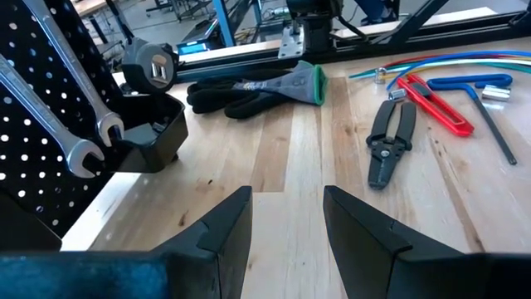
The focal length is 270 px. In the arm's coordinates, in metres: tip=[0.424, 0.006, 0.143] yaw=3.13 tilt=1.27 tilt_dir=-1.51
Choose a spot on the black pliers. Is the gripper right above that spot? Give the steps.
Black pliers: at (387, 148)
Spot straight below the gripper: below the image
Error right in the image ~ 0.105 m
Error up in the image ~ 0.177 m
Image right, in the arm's axes = (cos(yaw), sin(yaw)) = (cos(3.13), sin(3.13)) = (-1.000, 0.012)
Image up, in the arm's axes = (-sin(yaw), cos(yaw)) = (-0.012, -1.000)
Move = error right * image right + error up * image up = 0.105 * (-1.000, 0.012) + 0.177 * (-0.012, -1.000) = (-0.107, -0.176) m
New position = tip + move = (0.424, 0.006) + (-0.107, -0.176) = (0.317, -0.170) m
Distance to move = sqrt((-0.107)**2 + (-0.176)**2) = 0.206 m
Lined up (within 0.02 m)? 0.206 >= 0.02, so no
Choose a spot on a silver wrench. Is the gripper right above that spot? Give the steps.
Silver wrench: at (76, 146)
Spot straight below the gripper: below the image
Error right in the image ~ -0.159 m
Error up in the image ~ 0.085 m
Image right, in the arm's axes = (cos(yaw), sin(yaw)) = (cos(3.13), sin(3.13)) = (-1.000, 0.012)
Image up, in the arm's axes = (-sin(yaw), cos(yaw)) = (-0.012, -1.000)
Move = error right * image right + error up * image up = -0.159 * (-1.000, 0.012) + 0.085 * (-0.012, -1.000) = (0.158, -0.087) m
New position = tip + move = (0.424, 0.006) + (0.158, -0.087) = (0.582, -0.081) m
Distance to move = sqrt(0.158**2 + (-0.087)**2) = 0.180 m
Lined up (within 0.02 m)? 0.180 >= 0.02, so no
